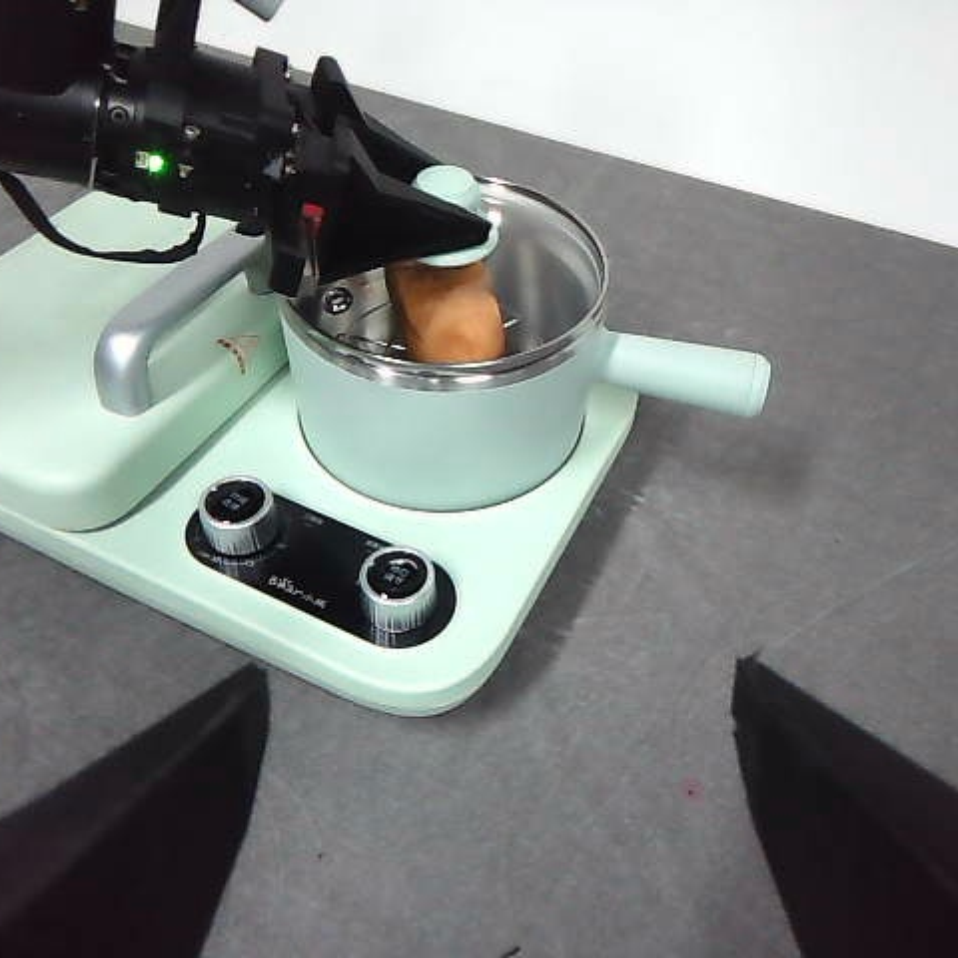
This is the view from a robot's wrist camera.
Which gripper-frame move puts the fingers right at the lid seen at (531, 240)?
right by 0.7 inches, then up by 0.7 inches, then forward by 14.3 inches
How far apart are the jaw tips and the orange-brown potato seen at (446, 312)?
12.4 inches
How deep is the small steamer seen at (444, 428) relative to the fingertips, in the gripper's pointing direction?
10.7 inches
